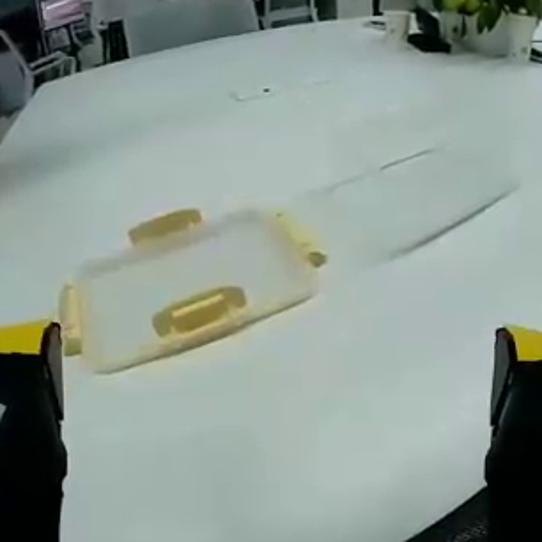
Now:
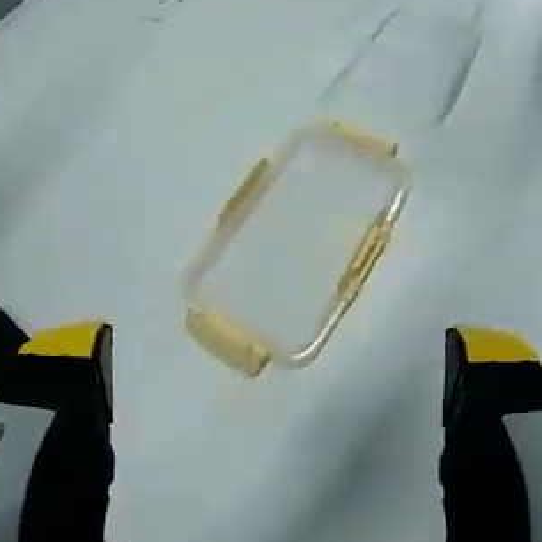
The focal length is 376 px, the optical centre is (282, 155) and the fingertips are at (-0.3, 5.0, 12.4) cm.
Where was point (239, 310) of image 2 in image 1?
[97, 310]
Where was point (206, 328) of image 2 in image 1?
[65, 300]
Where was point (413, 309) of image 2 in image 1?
[222, 386]
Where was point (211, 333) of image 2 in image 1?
[65, 306]
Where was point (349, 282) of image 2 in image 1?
[171, 329]
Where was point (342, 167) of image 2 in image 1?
[262, 254]
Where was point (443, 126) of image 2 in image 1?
[390, 262]
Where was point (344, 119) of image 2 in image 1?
[294, 216]
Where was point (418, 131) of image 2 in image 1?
[361, 257]
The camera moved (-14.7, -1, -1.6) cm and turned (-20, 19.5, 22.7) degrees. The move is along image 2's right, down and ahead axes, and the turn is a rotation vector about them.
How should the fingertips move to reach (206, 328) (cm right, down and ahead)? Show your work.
Match in image 1: (65, 300)
Lens distortion: too large to triangulate
Depth ≈ 22.6 cm
Right of the camera ≈ -5.0 cm
Down from the camera ≈ 11.4 cm
Offset = (right, down, depth) - fingertips = (-5.0, 11.4, 22.6) - (-0.3, 5.0, 12.4) = (-4.7, 6.4, 10.2) cm
Between the fingers? no
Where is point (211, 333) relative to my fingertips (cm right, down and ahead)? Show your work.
Match in image 1: (65, 306)
Lens distortion: too large to triangulate
Depth ≈ 22.4 cm
Right of the camera ≈ -4.6 cm
Down from the camera ≈ 11.7 cm
Offset = (right, down, depth) - fingertips = (-4.6, 11.7, 22.4) - (-0.3, 5.0, 12.4) = (-4.3, 6.7, 10.0) cm
Between the fingers? no
